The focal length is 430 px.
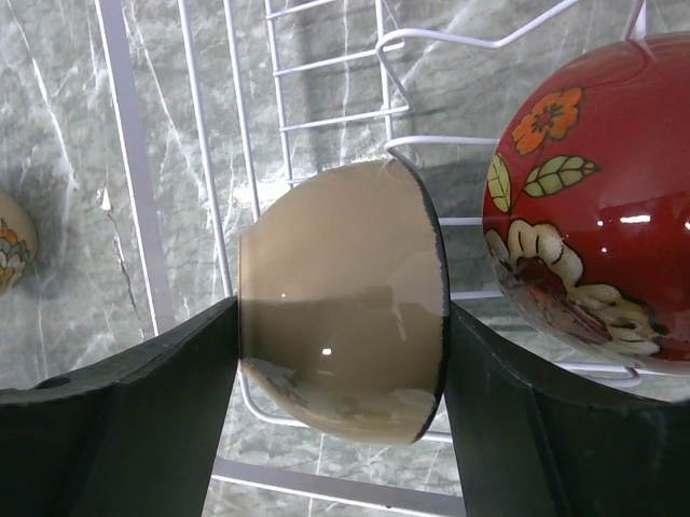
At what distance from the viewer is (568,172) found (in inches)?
4.62

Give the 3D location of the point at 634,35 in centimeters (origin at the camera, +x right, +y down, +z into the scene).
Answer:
(12.5, -9.9, 18.7)

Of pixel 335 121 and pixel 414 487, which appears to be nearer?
pixel 335 121

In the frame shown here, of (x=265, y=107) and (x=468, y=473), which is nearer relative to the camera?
(x=468, y=473)

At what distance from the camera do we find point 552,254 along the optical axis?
0.406 ft

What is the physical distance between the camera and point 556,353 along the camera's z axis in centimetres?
22.8

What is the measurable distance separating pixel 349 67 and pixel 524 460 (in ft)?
0.725

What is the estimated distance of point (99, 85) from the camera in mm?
306

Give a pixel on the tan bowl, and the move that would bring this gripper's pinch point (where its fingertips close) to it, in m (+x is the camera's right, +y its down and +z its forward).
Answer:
[335, 269], offset (0.000, -0.014, -0.021)

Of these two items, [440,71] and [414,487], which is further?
[414,487]

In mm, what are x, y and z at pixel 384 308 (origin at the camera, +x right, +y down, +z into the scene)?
(9, 15, 125)

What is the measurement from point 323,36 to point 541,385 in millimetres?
228

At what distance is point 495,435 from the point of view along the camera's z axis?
0.288 feet

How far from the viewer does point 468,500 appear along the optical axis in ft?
0.359

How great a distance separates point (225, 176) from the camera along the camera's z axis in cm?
28.2

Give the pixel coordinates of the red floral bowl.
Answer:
(589, 194)

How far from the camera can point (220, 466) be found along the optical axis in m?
0.177

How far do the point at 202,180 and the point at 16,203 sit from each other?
181 mm

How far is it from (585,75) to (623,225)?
0.052m
